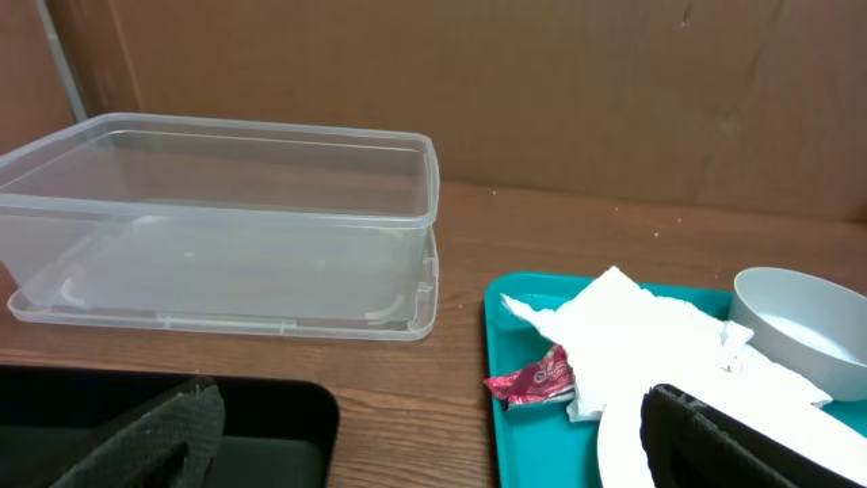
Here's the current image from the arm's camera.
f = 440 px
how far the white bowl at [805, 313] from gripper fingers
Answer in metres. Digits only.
0.431

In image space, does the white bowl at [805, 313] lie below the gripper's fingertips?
no

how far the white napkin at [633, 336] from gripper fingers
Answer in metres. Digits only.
0.284

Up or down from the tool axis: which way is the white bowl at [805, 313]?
down

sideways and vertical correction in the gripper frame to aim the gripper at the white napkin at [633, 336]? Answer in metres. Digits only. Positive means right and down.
(0.150, 0.137)

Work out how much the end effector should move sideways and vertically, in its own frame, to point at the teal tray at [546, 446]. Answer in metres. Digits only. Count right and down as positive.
(0.068, 0.157)

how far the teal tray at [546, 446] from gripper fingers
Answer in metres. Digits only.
0.207

